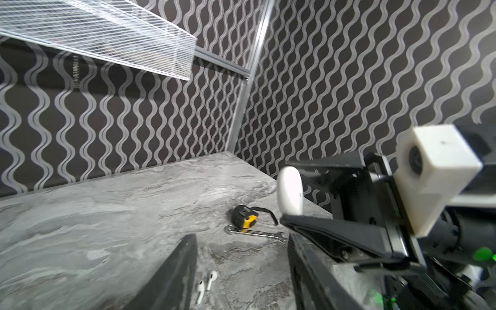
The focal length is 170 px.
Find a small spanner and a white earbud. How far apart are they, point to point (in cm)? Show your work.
Small spanner: pixel (230, 228), depth ≈ 45.9 cm
White earbud: pixel (212, 277), depth ≈ 33.0 cm
Offset in the image plane ≈ 3.6 cm
Depth offset = 45.9 - 33.0 = 12.9 cm
Total distance = √(offset in the image plane² + depth offset²) = √(3.6² + 12.9²) = 13.4 cm
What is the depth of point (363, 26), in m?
0.605
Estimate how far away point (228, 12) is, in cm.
67.7
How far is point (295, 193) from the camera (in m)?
0.162
